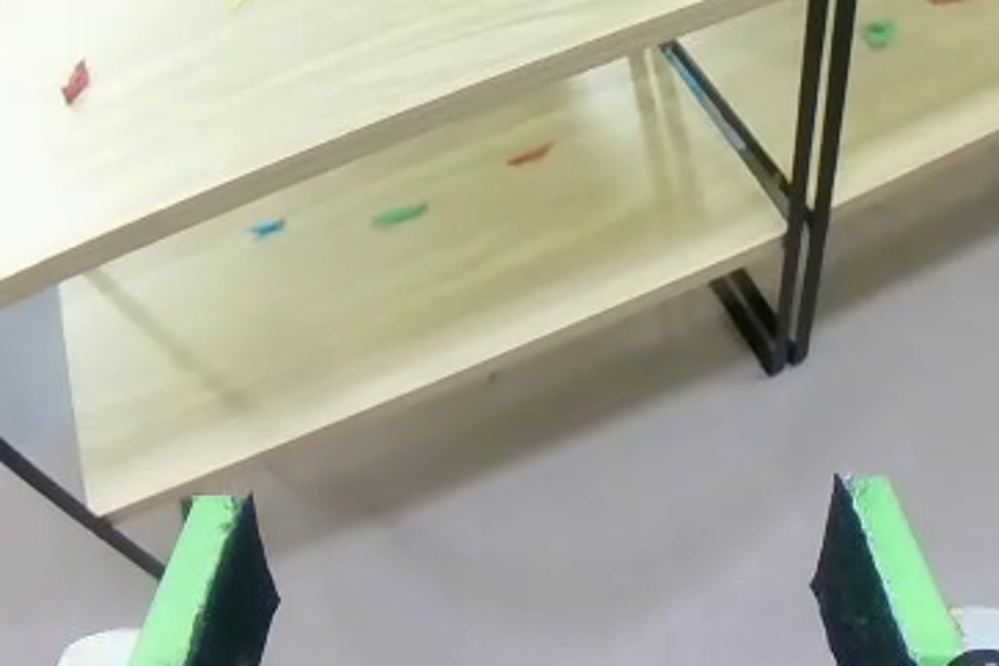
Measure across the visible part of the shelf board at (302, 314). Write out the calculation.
Physical span ≈ 39.2 cm
Endpoints: (74, 408), (724, 143)
Span in the image = √((724 − 74)² + (408 − 143)²) = 702 px
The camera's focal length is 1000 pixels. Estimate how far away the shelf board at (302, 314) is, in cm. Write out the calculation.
Distance from the camera = focal length × physical span ÷ span in the image = 1000 × 39.2 ÷ 702 = 55.8 cm
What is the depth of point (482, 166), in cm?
57.0
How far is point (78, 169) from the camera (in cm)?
35.7
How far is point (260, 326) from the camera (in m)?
0.526
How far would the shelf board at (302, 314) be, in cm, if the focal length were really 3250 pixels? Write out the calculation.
Distance from the camera = focal length × physical span ÷ span in the image = 3250 × 39.2 ÷ 702 = 181.5 cm
